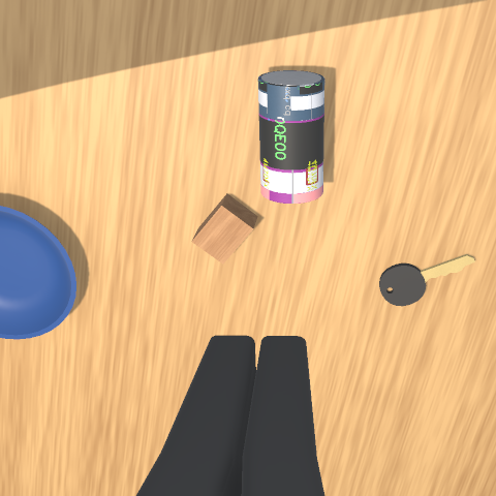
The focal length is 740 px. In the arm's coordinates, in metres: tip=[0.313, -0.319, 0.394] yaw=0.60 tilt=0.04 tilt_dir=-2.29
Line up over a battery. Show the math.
Battery: pixel (291, 135)
Where the gripper would land: (336, 27)
Error right in the picture ≈ -0.020 m
Error up in the picture ≈ -0.047 m
Picture right, in the arm's axes = (cos(yaw), sin(yaw)) = (cos(0.60), sin(0.60)) = (0.825, 0.565)
Picture up, in the arm's axes = (-sin(yaw), cos(yaw)) = (-0.565, 0.825)
Move = error right × picture right + error up × picture up = -0.020 × (0.825, 0.565) + (-0.047) × (-0.565, 0.825) = (0.010, -0.050) m
New position = tip + move = (0.313, -0.319) + (0.010, -0.050) = (0.323, -0.369) m
Distance to move = √(0.010² + (-0.050)²) = 0.051 m
Lined up before the move (within 0.02 m)? 0.051 ≥ 0.02, so no
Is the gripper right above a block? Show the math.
Block: pixel (225, 228)
Where the gripper would land: (336, 27)
Error right in the picture ≈ -0.059 m
Error up in the picture ≈ -0.105 m
Picture right, in the arm's axes = (cos(yaw), sin(yaw)) = (cos(0.60), sin(0.60)) = (0.825, 0.565)
Picture up, in the arm's axes = (-sin(yaw), cos(yaw)) = (-0.565, 0.825)
Move = error right × picture right + error up × picture up = -0.059 × (0.825, 0.565) + (-0.105) × (-0.565, 0.825) = (0.011, -0.120) m
New position = tip + move = (0.313, -0.319) + (0.011, -0.120) = (0.324, -0.439) m
Distance to move = √(0.011² + (-0.120)²) = 0.121 m
Lined up (within 0.02 m)? 0.121 ≥ 0.02, so no
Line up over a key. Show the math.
Key: pixel (415, 279)
Where the gripper would land: (336, 27)
Error right in the picture ≈ 0.049 m
Error up in the picture ≈ -0.140 m
Picture right, in the arm's axes = (cos(yaw), sin(yaw)) = (cos(0.60), sin(0.60)) = (0.825, 0.565)
Picture up, in the arm's axes = (-sin(yaw), cos(yaw)) = (-0.565, 0.825)
Move = error right × picture right + error up × picture up = 0.049 × (0.825, 0.565) + (-0.140) × (-0.565, 0.825) = (0.120, -0.088) m
New position = tip + move = (0.313, -0.319) + (0.120, -0.088) = (0.433, -0.407) m
Distance to move = √(0.120² + (-0.088)²) = 0.149 m
Lined up before the move (within 0.02 m)? 0.149 ≥ 0.02, so no
